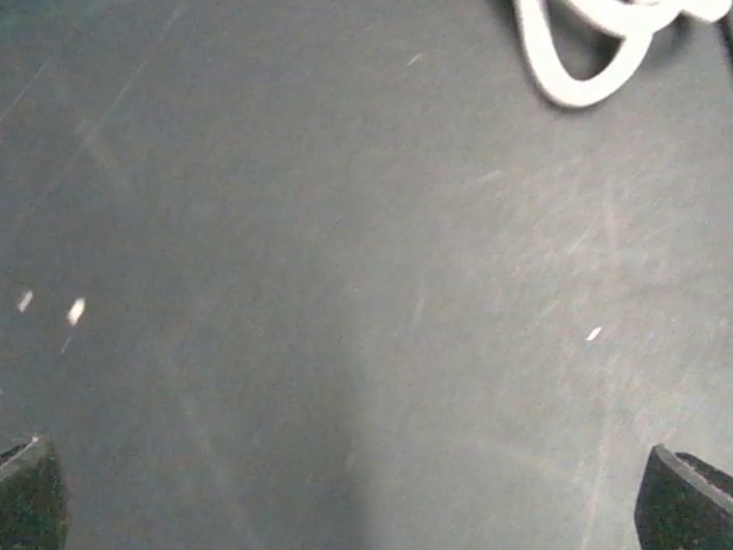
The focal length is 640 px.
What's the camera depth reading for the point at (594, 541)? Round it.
Seen from the camera, the point at (594, 541) lies at a depth of 19cm.
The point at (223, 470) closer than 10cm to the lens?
no
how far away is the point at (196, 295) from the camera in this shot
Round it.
From the viewpoint of this photo, the point at (196, 295) is 20cm away.
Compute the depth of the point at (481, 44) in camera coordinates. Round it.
The point at (481, 44) lies at roughly 21cm from the camera.
